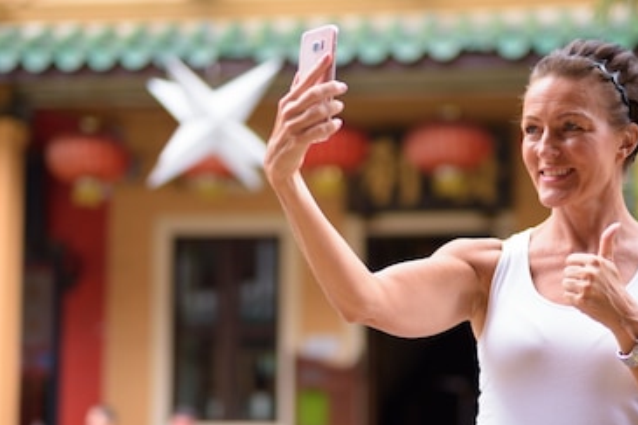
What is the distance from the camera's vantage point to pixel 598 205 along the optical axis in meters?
2.27

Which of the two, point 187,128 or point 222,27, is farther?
point 222,27

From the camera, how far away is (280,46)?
10.0m

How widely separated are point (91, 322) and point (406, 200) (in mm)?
3031

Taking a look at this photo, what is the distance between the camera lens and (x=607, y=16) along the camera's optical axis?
923cm

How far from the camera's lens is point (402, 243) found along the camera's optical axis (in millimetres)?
12888

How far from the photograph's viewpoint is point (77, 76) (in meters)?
10.0

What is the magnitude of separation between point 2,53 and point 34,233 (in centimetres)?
237

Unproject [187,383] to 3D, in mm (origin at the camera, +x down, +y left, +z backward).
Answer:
(1531, 1172, -12041)

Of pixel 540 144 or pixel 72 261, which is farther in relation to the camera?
pixel 72 261

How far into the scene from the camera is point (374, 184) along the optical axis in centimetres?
1161

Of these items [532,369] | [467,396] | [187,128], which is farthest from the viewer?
[467,396]

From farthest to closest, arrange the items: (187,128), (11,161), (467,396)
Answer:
1. (467,396)
2. (11,161)
3. (187,128)

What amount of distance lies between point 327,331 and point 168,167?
3.42 metres

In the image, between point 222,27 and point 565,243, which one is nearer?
point 565,243

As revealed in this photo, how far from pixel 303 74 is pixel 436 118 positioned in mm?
9281

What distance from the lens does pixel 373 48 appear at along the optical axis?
974cm

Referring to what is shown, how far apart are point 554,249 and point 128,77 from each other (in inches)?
316

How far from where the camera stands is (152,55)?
392 inches

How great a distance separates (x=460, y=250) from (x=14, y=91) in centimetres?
898

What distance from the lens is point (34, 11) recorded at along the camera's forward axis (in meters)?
11.5

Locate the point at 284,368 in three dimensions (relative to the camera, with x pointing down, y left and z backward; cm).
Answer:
(137, 31, -1185)

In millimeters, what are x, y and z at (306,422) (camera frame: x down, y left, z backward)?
(1811, 106, -11602)
